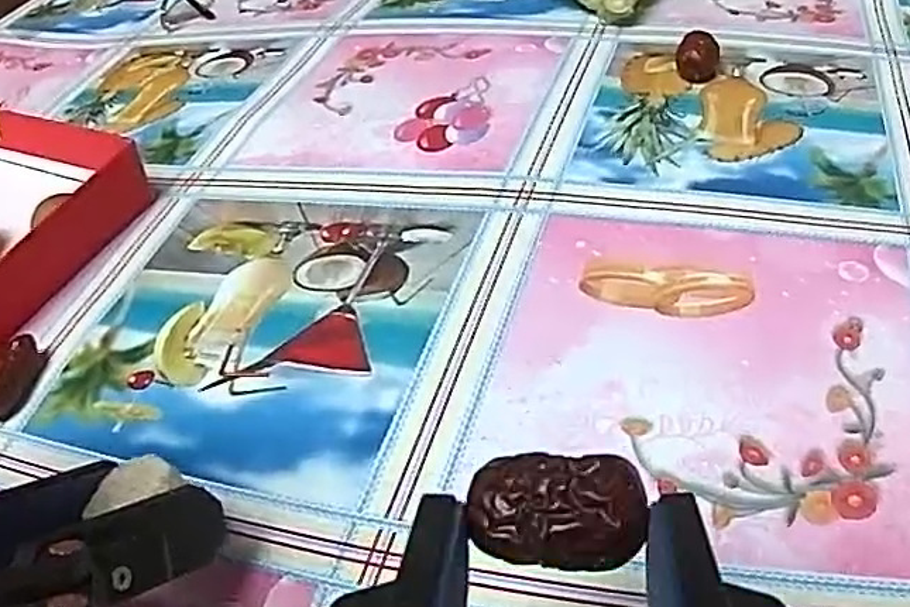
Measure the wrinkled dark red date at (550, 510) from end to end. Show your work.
Real size ≈ 2.4 cm
Endpoints: (465, 507), (646, 514)
Size in the image = sqrt((646 - 465)^2 + (514 - 507)^2) = 181 px
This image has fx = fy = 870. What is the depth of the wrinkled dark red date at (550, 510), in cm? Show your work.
Depth = focal length * real size / size in the image = 870 * 2.4 / 181 = 11.5 cm
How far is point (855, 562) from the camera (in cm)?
18.4
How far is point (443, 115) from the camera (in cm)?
34.8
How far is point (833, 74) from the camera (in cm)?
36.0
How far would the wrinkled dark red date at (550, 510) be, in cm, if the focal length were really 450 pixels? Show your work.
Depth = focal length * real size / size in the image = 450 * 2.4 / 181 = 6.0 cm
